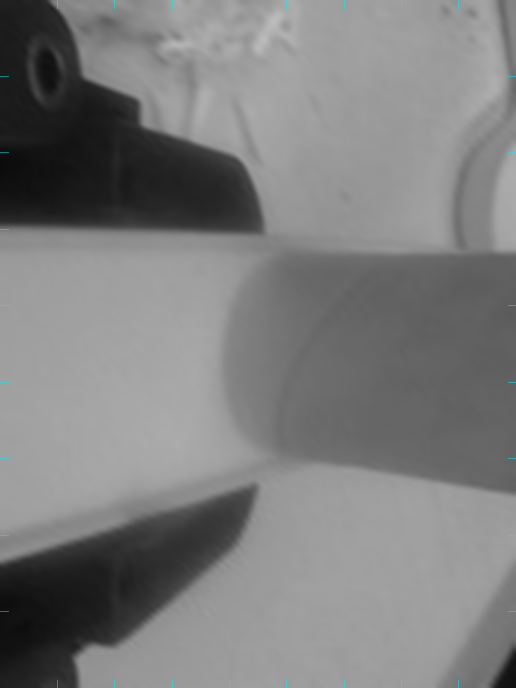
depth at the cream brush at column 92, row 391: 8.3 cm.
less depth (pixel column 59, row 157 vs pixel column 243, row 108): Pixel column 59, row 157.
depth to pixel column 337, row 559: 38.0 cm.
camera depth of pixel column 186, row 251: 9.0 cm.
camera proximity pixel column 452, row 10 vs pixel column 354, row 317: Pixel column 354, row 317.
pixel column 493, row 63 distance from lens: 40.9 cm.
